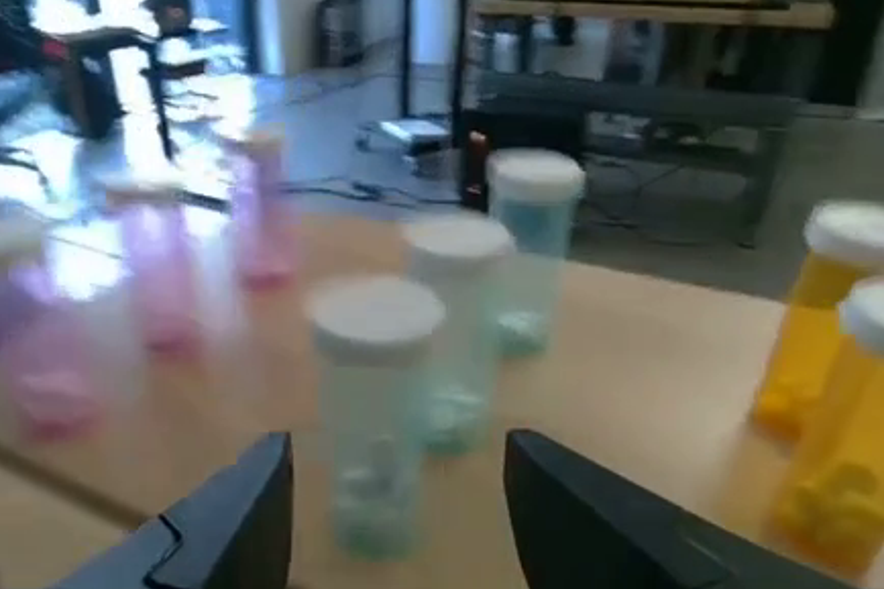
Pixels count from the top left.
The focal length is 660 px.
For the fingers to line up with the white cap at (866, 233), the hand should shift 11.4 cm to the right.
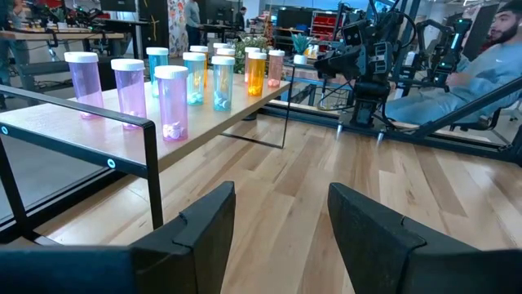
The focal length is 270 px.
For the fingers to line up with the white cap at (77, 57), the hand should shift 18.1 cm to the left.
